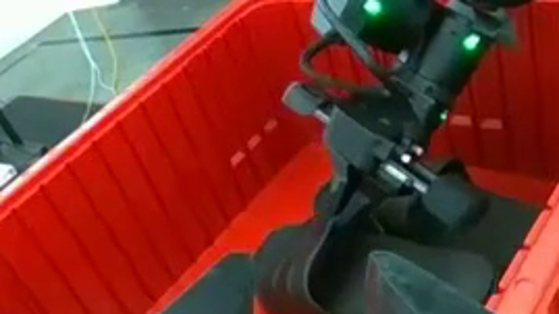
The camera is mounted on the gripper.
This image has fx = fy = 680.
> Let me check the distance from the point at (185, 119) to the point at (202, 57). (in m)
About 0.068 m
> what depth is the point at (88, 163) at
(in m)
About 0.615 m
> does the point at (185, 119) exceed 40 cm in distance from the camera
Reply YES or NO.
YES
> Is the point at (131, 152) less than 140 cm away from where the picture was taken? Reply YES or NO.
YES
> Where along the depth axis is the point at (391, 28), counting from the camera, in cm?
About 50.3 cm
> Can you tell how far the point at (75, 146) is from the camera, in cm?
About 60.6 cm
